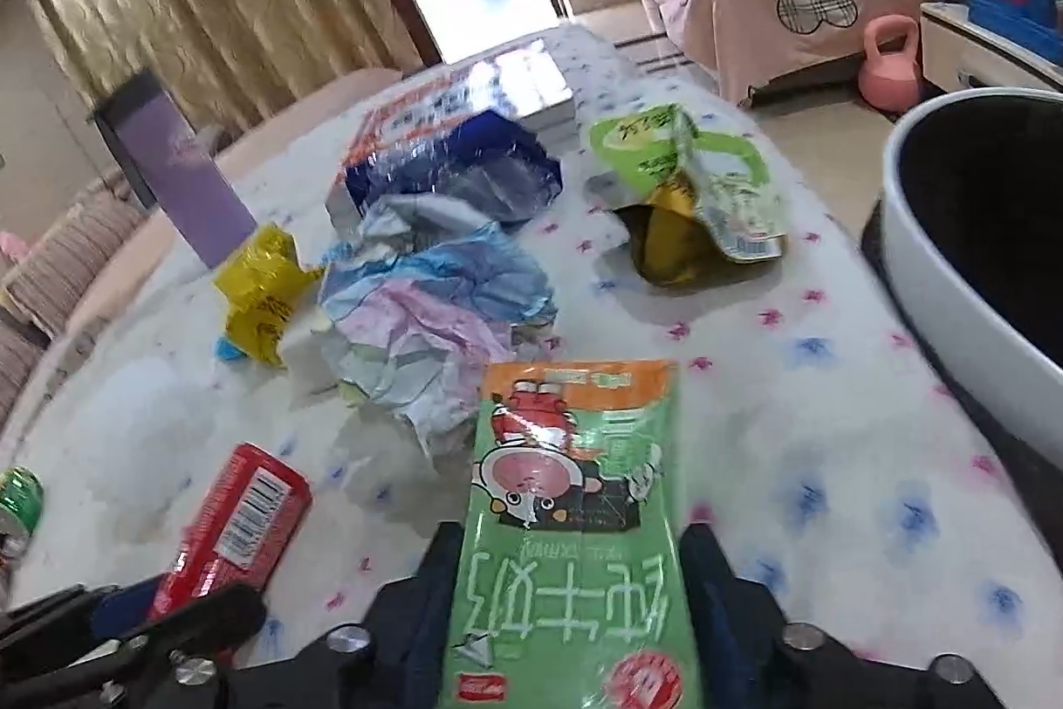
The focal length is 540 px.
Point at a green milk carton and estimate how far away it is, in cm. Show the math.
Pixel: (577, 558)
Edges: (461, 551), (677, 549)
Apparent span = √((677 - 461)² + (551 - 549)²) = 216 px
Real span ≈ 4.2 cm
Depth = focal length × real span / apparent span = 540 × 4.2 / 216 = 10.5 cm
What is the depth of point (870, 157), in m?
0.944
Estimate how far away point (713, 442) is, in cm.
14.0
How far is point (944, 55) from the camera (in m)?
0.781
